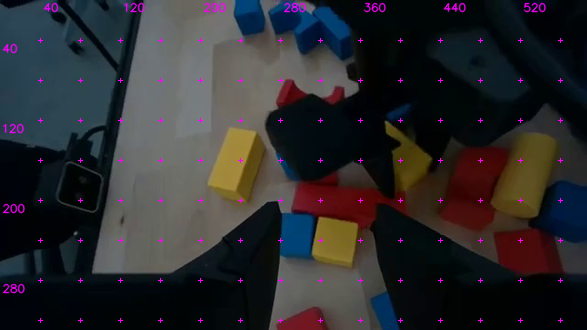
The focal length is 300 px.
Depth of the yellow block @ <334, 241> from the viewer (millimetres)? 218 millimeters
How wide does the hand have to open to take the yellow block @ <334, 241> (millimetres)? 30 millimeters
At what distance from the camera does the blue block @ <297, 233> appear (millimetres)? 226 millimeters
